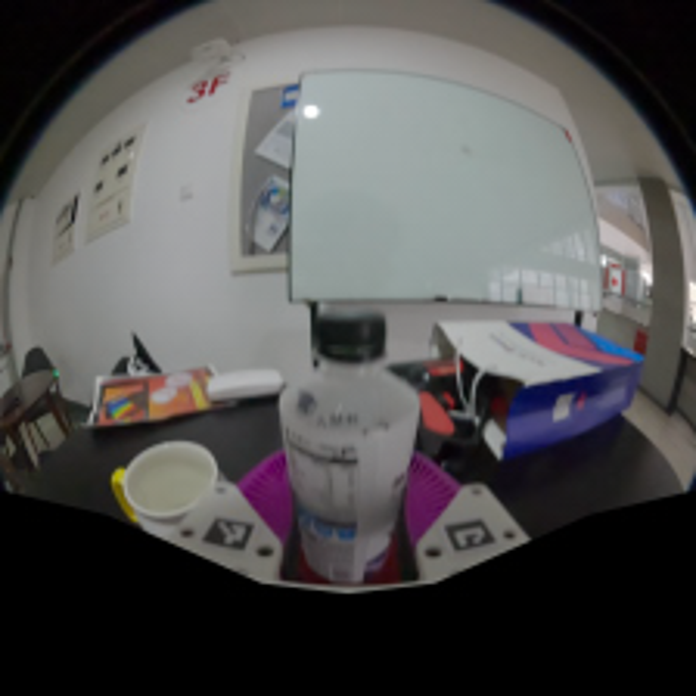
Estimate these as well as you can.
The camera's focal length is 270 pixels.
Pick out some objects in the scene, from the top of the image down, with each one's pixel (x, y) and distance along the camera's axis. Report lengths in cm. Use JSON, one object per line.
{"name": "glass whiteboard", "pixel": [405, 187], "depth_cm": 66.9}
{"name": "bulletin board", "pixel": [237, 243], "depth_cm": 107.8}
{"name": "blue and white box", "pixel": [563, 380], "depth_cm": 25.3}
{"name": "white eraser", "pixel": [222, 386], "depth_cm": 40.6}
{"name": "orange magazine", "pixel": [119, 399], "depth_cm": 37.8}
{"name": "white mug", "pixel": [160, 486], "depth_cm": 15.2}

